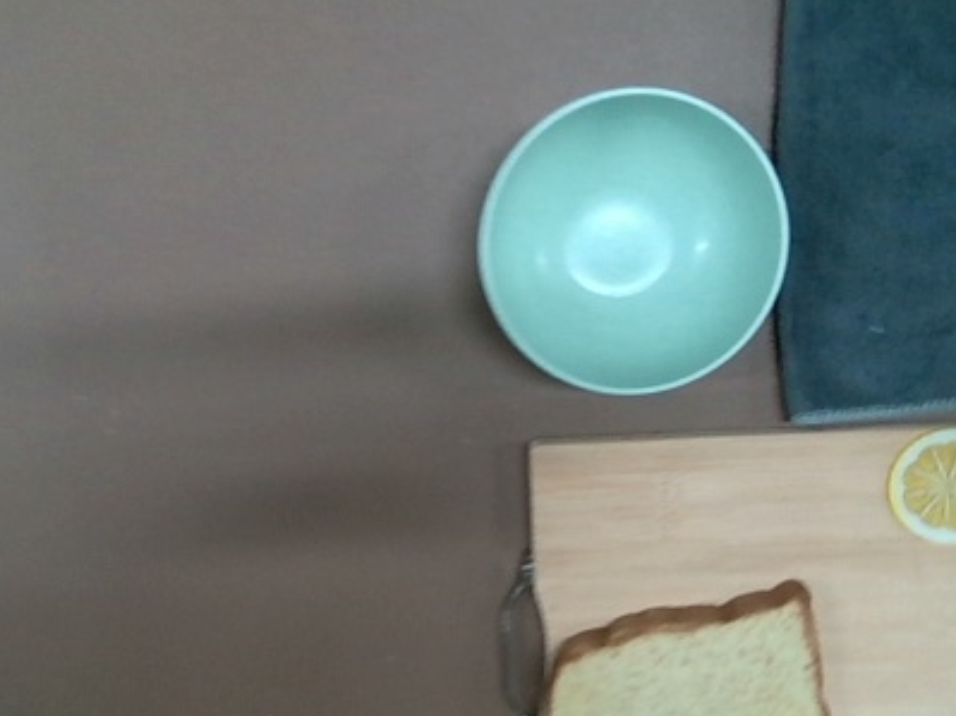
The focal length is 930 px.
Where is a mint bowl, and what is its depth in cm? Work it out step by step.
Position in the image: (636, 214)
Edges: (478, 240), (787, 240)
Span in pixels = 787 − 478 = 309 px
True span ≈ 13.4 cm
Depth = focal length × true span ÷ span in pixels = 930 × 13.4 ÷ 309 = 40.3 cm
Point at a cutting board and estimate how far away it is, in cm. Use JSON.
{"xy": [700, 516], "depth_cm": 47.0}
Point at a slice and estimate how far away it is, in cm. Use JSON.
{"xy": [727, 676], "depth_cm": 46.8}
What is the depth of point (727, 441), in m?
0.462
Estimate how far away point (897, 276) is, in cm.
44.3
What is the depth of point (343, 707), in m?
0.521
